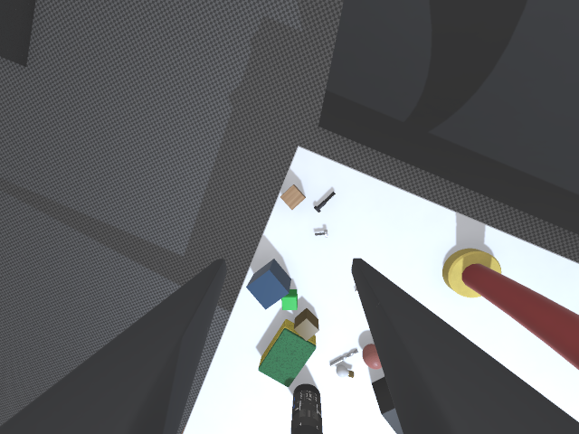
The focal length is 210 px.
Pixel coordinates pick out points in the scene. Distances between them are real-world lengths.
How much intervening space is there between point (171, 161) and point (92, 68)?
558mm

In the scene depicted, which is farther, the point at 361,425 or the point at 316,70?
the point at 316,70

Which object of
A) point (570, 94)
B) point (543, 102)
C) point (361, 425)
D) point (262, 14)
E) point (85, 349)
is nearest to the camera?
point (570, 94)

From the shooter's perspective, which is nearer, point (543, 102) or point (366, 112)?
point (543, 102)

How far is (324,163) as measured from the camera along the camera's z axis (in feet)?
1.267

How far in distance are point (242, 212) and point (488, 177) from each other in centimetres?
98.2

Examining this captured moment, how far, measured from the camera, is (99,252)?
1.163 metres

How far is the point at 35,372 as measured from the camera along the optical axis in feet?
4.427

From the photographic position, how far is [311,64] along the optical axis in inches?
36.18

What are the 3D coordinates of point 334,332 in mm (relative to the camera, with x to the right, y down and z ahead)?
(94, 243, 442)

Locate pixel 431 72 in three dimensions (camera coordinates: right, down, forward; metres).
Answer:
(0.241, -0.245, 0.357)

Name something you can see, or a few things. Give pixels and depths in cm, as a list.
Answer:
- block (292, 197): 36.9 cm
- sponge (286, 354): 42.1 cm
- bolt (324, 202): 38.8 cm
- ball (371, 356): 40.4 cm

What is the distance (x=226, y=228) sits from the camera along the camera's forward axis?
107.8cm

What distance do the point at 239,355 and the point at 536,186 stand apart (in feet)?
3.141

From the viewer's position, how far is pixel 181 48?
952 millimetres

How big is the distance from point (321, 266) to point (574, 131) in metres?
0.486

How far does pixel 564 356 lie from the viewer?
0.219 metres

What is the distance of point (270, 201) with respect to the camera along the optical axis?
103.5 centimetres
